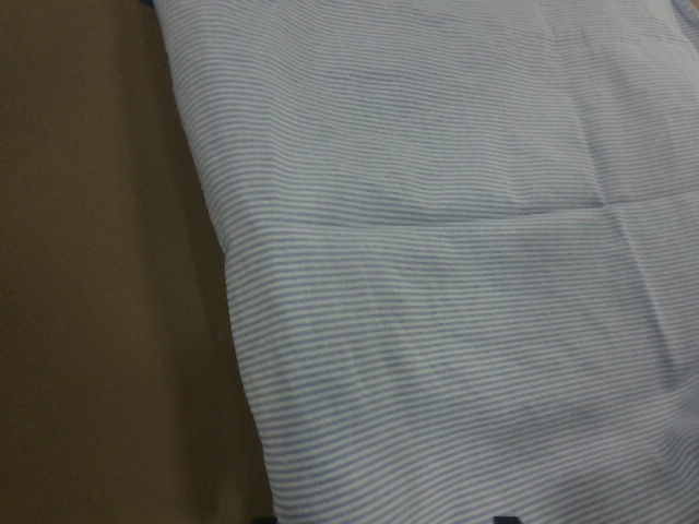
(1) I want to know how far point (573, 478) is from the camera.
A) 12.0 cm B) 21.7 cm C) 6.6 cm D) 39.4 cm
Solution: B)
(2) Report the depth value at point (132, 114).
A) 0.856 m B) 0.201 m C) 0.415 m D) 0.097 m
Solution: B)
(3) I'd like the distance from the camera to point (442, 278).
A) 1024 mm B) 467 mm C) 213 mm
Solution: C)
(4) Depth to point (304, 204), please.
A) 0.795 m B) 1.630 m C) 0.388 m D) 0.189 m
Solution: D)
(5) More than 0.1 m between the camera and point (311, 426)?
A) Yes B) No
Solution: A)
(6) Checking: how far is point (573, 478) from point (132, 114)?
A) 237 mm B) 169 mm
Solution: A)
